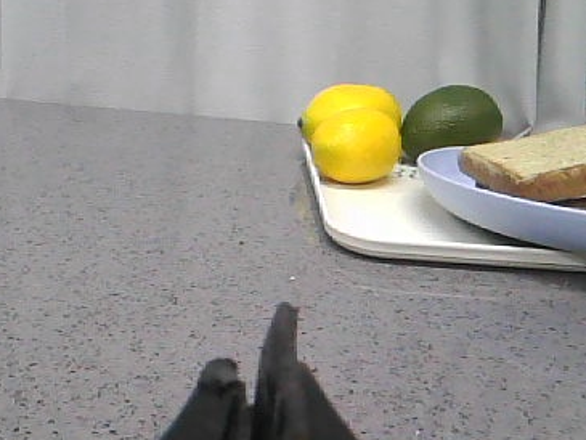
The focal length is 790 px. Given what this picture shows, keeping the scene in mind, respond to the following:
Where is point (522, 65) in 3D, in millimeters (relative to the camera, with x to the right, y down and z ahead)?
(220, -149, 772)

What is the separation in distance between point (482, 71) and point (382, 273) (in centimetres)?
41.8

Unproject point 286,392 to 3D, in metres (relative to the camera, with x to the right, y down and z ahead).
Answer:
(-0.001, 0.023, 0.105)

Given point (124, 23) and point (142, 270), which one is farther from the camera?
point (124, 23)

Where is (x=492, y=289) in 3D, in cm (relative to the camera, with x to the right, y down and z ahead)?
(10.8, 3.8, 43.0)

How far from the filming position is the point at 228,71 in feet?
2.54

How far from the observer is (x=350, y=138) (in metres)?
0.56

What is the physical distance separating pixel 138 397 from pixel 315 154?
31.5cm

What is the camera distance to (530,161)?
49.1cm

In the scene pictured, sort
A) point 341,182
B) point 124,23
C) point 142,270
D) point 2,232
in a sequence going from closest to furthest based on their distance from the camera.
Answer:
point 142,270 < point 2,232 < point 341,182 < point 124,23

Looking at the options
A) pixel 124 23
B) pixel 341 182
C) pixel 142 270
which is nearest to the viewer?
pixel 142 270

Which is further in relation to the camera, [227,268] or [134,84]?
[134,84]

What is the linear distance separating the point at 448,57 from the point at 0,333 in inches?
22.29

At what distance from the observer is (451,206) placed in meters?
0.48

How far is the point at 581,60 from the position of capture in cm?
78.7

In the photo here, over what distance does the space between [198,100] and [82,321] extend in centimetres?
46.6

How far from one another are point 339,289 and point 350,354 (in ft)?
0.23

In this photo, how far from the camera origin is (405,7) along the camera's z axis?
29.82 inches

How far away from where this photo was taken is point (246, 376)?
12.45 inches

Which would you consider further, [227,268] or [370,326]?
[227,268]

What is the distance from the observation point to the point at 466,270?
45.1 cm

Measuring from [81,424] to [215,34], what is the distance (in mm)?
546

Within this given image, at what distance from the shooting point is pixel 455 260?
1.484 ft
